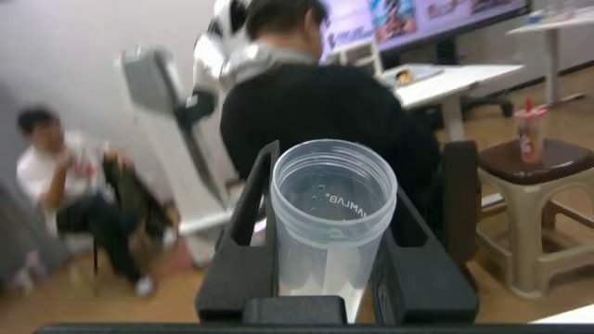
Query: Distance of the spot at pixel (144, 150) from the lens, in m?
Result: 2.911 meters.
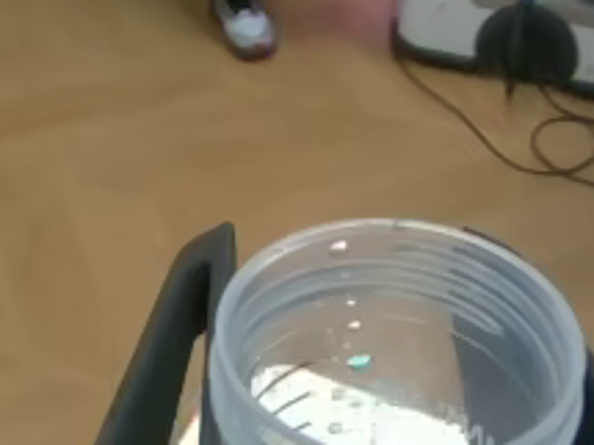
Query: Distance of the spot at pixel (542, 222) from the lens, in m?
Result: 1.544 meters.
